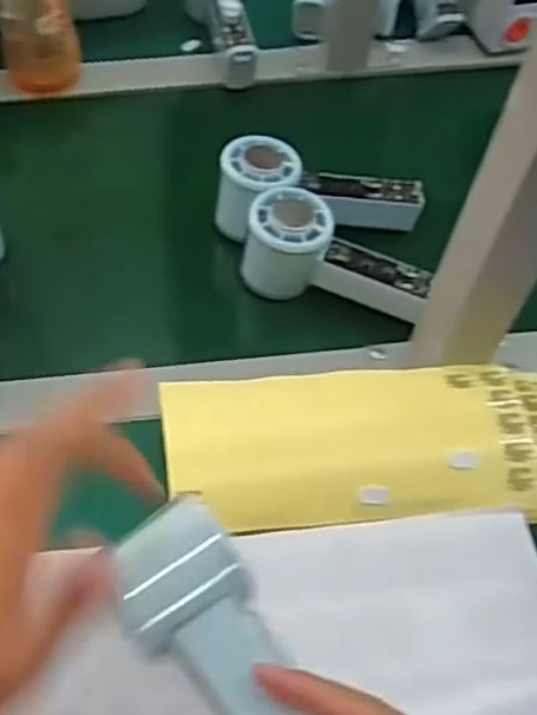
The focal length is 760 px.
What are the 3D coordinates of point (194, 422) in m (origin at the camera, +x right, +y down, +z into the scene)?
(-0.045, 0.040, 0.449)

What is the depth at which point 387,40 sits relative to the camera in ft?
2.419

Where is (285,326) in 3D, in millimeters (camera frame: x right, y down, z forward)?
(11, -23, 601)

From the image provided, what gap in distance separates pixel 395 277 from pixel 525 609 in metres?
0.230

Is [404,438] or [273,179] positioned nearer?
[404,438]

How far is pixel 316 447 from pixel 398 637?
11.6 centimetres

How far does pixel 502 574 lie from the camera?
16.87 inches

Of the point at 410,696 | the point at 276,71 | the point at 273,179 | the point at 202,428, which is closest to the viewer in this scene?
the point at 410,696

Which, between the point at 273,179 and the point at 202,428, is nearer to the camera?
the point at 202,428

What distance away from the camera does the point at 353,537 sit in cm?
43.1

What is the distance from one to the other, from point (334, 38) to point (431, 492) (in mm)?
432

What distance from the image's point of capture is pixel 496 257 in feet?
1.402

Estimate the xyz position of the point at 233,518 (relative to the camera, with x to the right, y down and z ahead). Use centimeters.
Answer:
(-2.1, 9.3, 42.9)

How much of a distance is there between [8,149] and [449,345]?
51.3 cm

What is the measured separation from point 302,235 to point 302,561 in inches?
8.54

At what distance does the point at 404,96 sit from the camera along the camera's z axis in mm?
907

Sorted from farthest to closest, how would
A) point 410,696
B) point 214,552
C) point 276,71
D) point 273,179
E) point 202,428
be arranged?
point 276,71 > point 273,179 > point 202,428 > point 410,696 > point 214,552

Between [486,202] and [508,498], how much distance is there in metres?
0.173

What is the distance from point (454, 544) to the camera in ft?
1.408

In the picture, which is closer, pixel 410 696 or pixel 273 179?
pixel 410 696

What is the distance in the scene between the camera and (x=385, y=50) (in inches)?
28.72

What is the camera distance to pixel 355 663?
0.403m

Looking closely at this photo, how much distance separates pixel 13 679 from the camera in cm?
23.6
